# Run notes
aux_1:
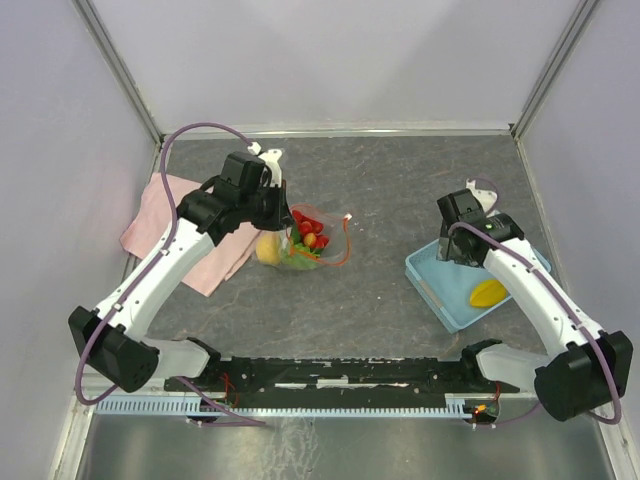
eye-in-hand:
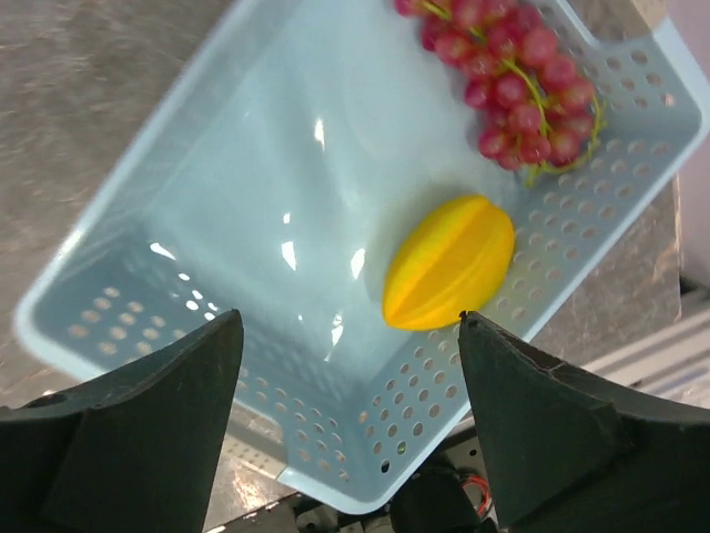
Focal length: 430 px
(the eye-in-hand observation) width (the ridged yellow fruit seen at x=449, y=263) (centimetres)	6
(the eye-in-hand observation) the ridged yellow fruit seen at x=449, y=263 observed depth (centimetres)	25
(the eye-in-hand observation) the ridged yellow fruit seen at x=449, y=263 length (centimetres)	9
